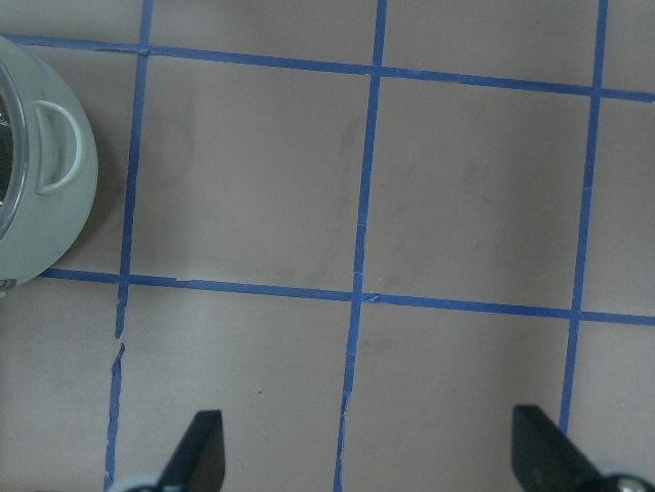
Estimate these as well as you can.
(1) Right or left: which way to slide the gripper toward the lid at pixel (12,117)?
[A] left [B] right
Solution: A
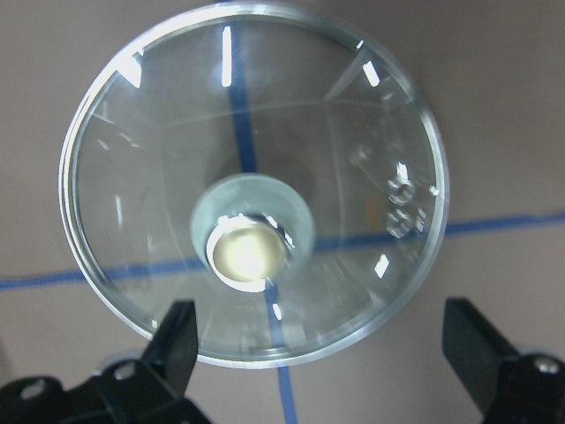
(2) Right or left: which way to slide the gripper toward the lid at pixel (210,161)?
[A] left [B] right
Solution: A
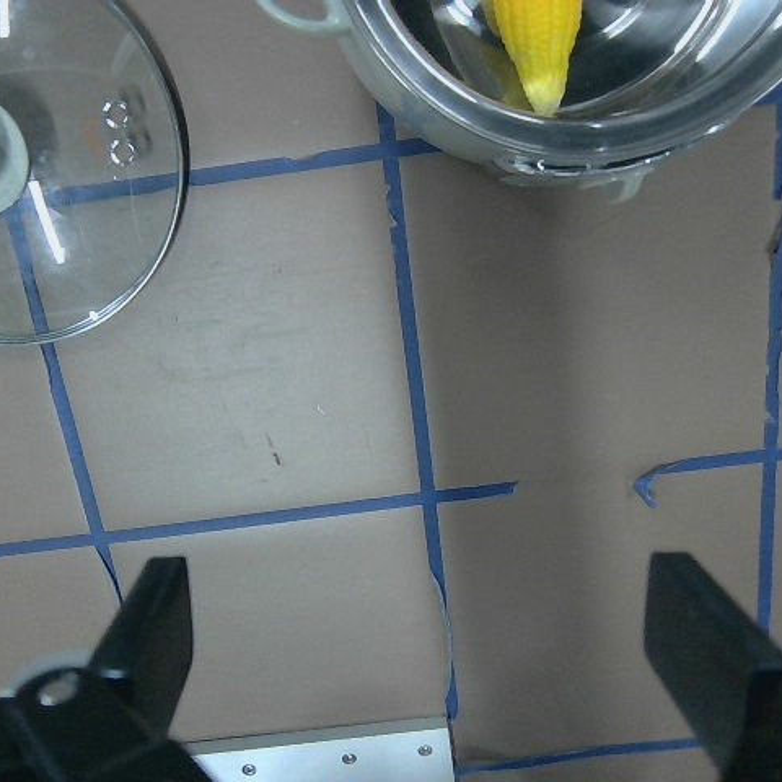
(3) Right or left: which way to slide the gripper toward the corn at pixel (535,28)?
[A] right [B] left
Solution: A
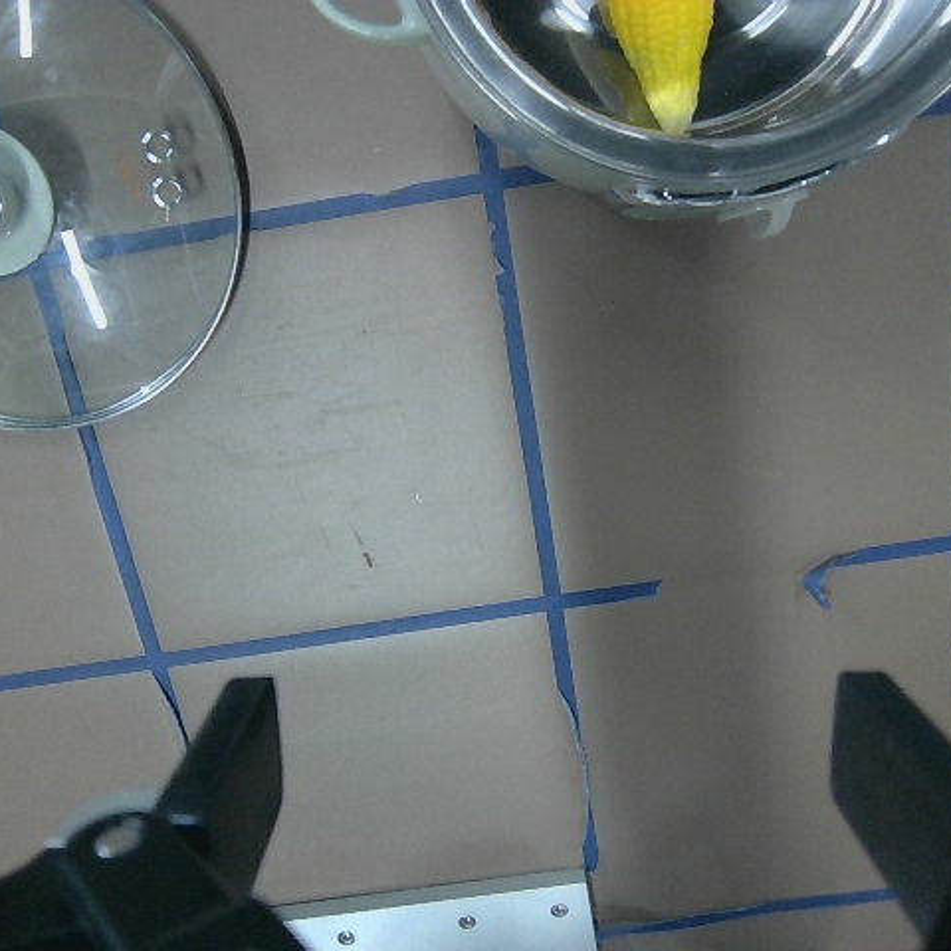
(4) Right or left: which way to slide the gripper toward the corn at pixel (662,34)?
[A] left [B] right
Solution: B
